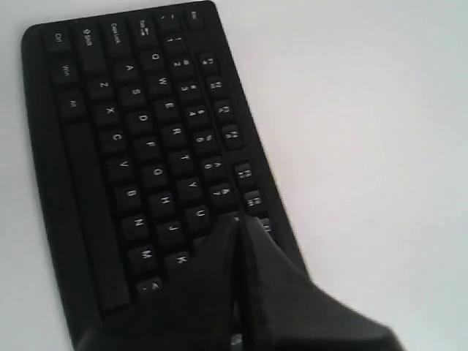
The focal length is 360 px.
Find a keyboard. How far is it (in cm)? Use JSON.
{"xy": [140, 146], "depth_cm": 23.4}
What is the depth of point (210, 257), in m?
0.087
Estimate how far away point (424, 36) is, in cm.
31.6
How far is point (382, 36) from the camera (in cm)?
31.2
